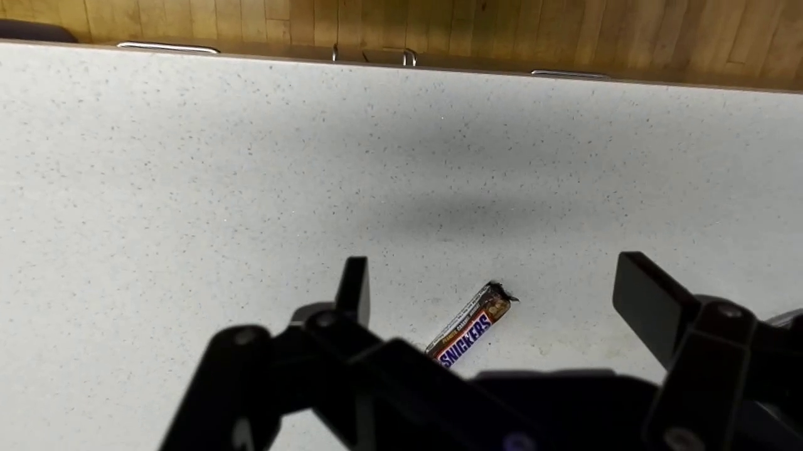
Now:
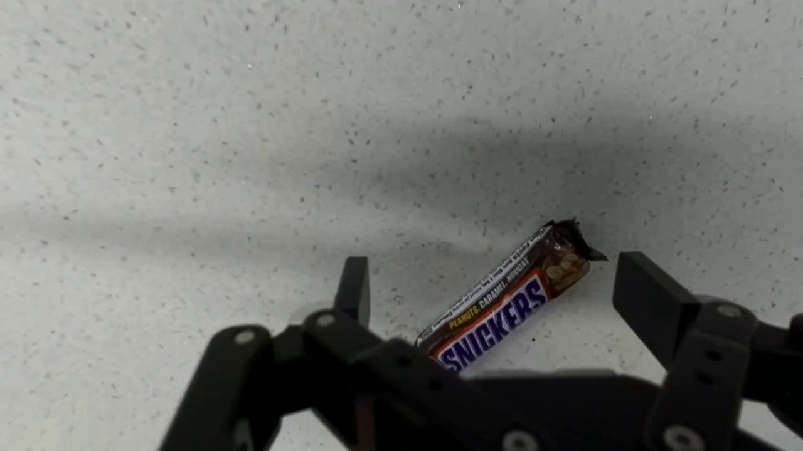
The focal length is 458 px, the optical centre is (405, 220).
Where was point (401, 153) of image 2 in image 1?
[409, 258]
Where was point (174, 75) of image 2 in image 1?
[299, 236]
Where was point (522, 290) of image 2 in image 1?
[477, 320]
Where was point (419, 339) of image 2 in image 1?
[427, 350]
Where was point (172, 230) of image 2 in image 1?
[295, 307]
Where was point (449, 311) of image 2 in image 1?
[441, 333]
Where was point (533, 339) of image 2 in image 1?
[489, 344]
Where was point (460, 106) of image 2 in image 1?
[437, 234]
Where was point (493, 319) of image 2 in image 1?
[464, 336]
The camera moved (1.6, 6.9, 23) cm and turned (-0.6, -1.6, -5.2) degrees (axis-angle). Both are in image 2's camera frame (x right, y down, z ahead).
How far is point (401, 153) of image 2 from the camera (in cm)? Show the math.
Same point in image 1: (409, 258)
Lens distortion: small
Without the rotation = (409, 258) rotated by (0.6, 1.6, 5.2) degrees = (419, 254)
Shift in y = 254 - 153 = 101 px
Pixels from centre = 254 - 220 = 34 px
Depth = (focal length * move down - pixels from centre * move ahead) / shift = (458 * 6.9 - 34 * 23) / 101 = (3160.2 - 782) / 101 = 2378.2 / 101 = 23.5 cm
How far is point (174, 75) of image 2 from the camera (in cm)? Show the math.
Same point in image 1: (299, 236)
Lens distortion: small
Without the rotation = (299, 236) rotated by (0.6, 1.6, 5.2) degrees = (312, 222)
Shift in y = 222 - 75 = 147 px
Pixels from centre = 222 - 220 = 2 px
Depth = (focal length * move down - pixels from centre * move ahead) / shift = (458 * 6.9 - 2 * 23) / 147 = (3160.2 - 46) / 147 = 3114.2 / 147 = 21.2 cm
